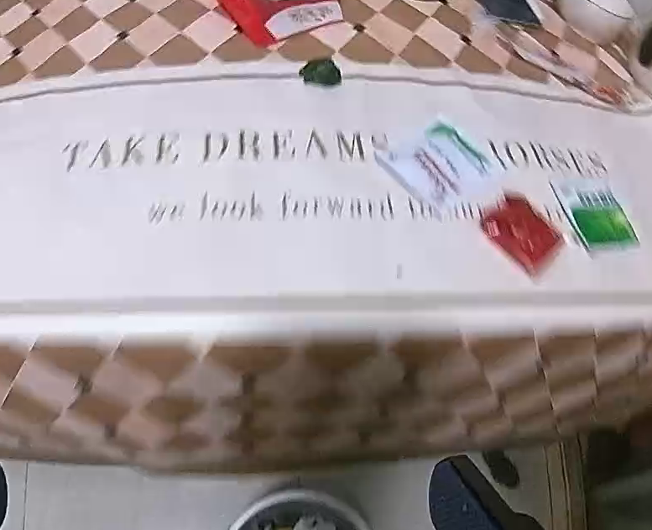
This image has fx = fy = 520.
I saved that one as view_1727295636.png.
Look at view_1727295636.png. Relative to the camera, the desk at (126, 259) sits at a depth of 321 millimeters.
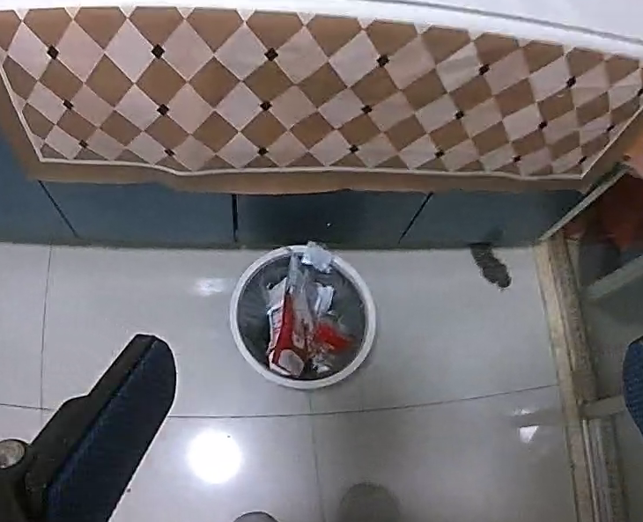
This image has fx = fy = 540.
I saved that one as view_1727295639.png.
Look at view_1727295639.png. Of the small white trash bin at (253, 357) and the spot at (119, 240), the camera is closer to the small white trash bin at (253, 357).
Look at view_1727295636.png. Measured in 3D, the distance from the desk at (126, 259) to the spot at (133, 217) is 35 millimeters.
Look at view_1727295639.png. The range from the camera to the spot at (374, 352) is 1162 millimeters.
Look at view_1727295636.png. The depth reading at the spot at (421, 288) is 338 millimeters.
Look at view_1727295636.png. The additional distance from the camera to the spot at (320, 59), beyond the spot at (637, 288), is 65 millimeters.
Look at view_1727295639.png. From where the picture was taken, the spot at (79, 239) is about 1112 millimeters away.
